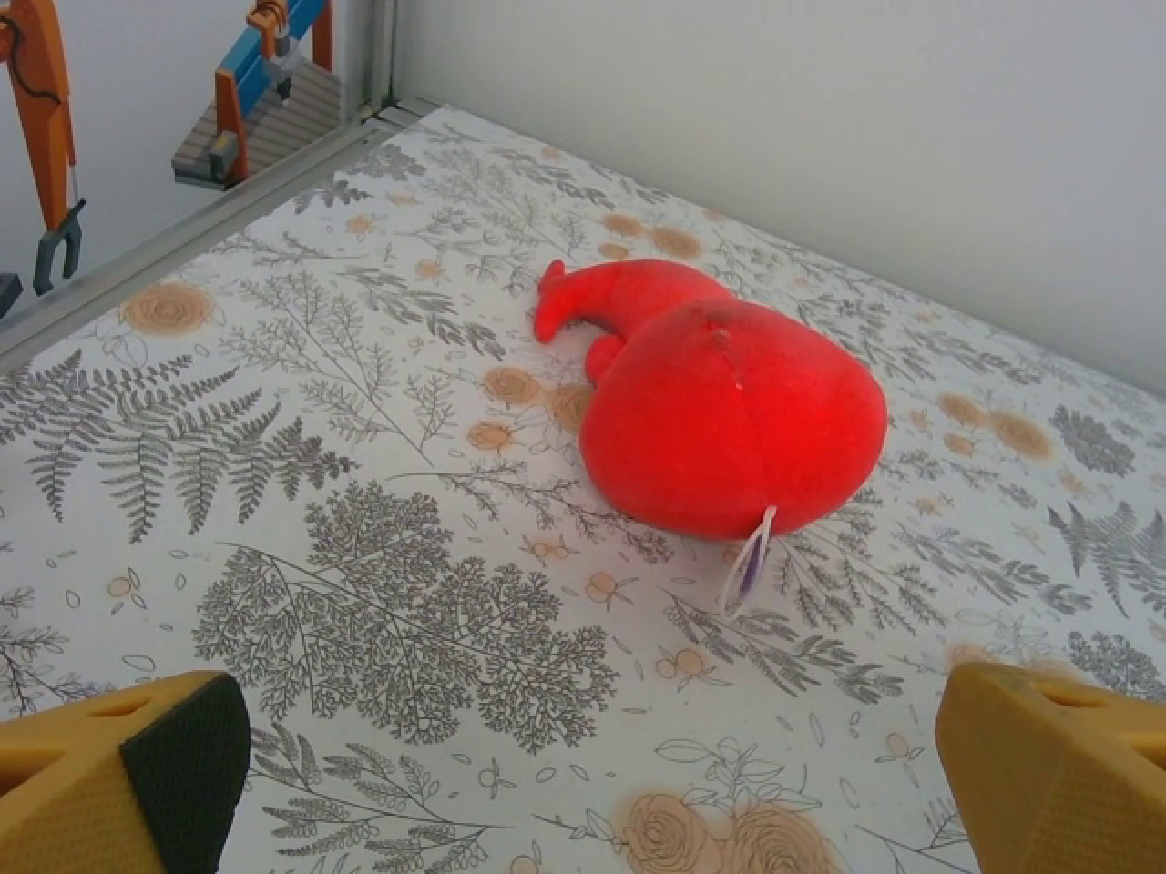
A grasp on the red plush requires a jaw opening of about 10.1 centimeters.
